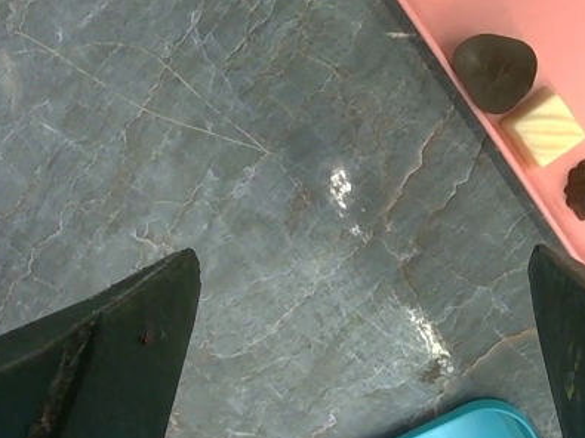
<question>If the next step is grabbing the white square chocolate at column 544, row 127, which way, left or right in the camera image, should the gripper head?</question>
<answer>Right.</answer>
<question>If something struck the white square chocolate at column 544, row 127 on its right as seen in the photo, would the white square chocolate at column 544, row 127 move toward the middle or the edge of the frame?</question>
<answer>The middle.</answer>
<question>Were the dark chocolate at column 495, row 65 moved across to the gripper's other side, would it appear left of the gripper in the image?</question>
<answer>Yes.</answer>
